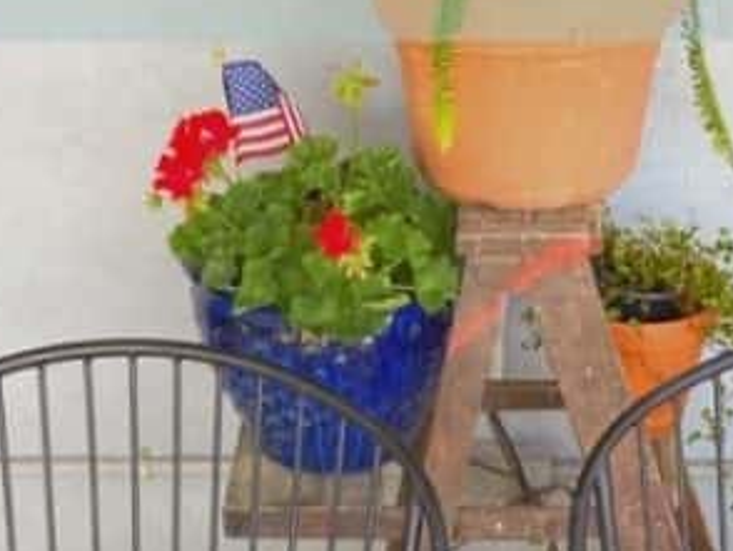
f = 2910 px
| the terracotta pot at pixel (x=532, y=71) depth from viewpoint | 2.66 metres |
| the spot at (x=11, y=21) range from camera | 3.19 metres |
| the spot at (x=569, y=185) range from camera | 2.77 metres |
| sensor-to-spot at (x=305, y=305) distance | 2.72 metres |
| the spot at (x=579, y=86) z distance from camera | 2.68 metres |
